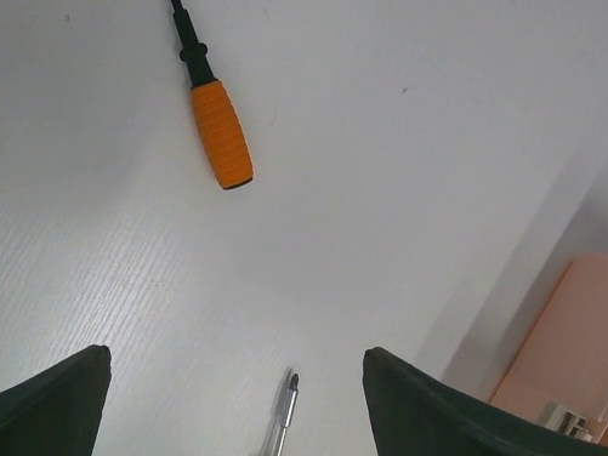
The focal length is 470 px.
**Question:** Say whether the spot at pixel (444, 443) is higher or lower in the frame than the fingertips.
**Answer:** Lower.

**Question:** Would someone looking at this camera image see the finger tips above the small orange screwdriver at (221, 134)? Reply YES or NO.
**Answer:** NO.

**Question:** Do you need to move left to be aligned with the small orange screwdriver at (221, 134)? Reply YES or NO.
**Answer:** YES.

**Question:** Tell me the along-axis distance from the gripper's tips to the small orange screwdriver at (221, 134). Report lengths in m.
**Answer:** 0.180 meters.

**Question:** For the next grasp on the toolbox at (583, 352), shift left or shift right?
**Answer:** Right.

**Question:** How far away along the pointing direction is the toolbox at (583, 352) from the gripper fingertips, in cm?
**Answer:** 15.5 centimeters.

